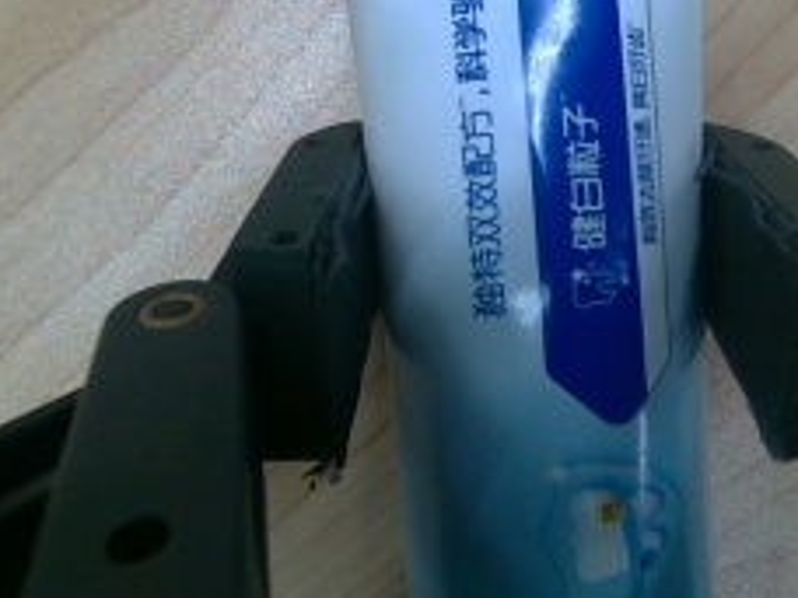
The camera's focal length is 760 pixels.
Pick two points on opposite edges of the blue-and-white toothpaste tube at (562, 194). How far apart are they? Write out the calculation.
Physical size ≈ 3.4 cm
Opposite edges: (379, 196), (694, 194)
Size in the image = √((694 - 379)² + (196 - 194)²) = 315 px
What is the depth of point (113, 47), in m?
0.107
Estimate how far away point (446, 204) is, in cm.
7.9
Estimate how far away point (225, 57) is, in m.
0.108
